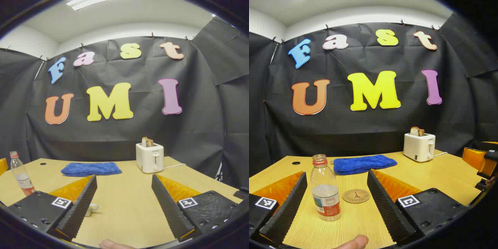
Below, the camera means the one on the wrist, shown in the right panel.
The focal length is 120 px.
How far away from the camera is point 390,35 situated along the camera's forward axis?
0.784 metres

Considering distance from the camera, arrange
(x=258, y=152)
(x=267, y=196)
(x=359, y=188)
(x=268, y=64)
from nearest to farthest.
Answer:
(x=267, y=196)
(x=359, y=188)
(x=258, y=152)
(x=268, y=64)

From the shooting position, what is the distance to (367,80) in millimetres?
776

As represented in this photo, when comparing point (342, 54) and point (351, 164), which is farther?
point (342, 54)

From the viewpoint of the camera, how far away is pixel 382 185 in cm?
11.3

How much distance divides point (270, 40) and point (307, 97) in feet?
2.878

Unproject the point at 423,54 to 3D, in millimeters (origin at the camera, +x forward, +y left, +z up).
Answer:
(787, -469, 625)

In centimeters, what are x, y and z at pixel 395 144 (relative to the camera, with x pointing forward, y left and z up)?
(83.2, -16.0, -15.5)

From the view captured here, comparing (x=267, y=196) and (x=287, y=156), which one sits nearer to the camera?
(x=267, y=196)

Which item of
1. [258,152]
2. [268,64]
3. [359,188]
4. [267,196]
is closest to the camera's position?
[267,196]

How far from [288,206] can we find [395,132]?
78.3 centimetres

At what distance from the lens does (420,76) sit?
0.794 metres

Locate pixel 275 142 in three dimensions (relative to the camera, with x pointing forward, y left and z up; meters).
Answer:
(0.651, 0.700, -0.160)

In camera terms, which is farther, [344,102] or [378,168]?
[344,102]

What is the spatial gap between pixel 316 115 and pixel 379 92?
457 mm

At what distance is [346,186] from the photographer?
1.294 feet

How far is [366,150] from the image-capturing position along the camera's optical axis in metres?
0.801

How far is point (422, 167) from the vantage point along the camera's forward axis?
0.561 meters

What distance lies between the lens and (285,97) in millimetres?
677

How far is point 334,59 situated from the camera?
29.89 inches

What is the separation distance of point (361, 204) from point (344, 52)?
1.045 m

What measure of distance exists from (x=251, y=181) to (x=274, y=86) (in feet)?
2.563

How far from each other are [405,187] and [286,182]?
126 millimetres
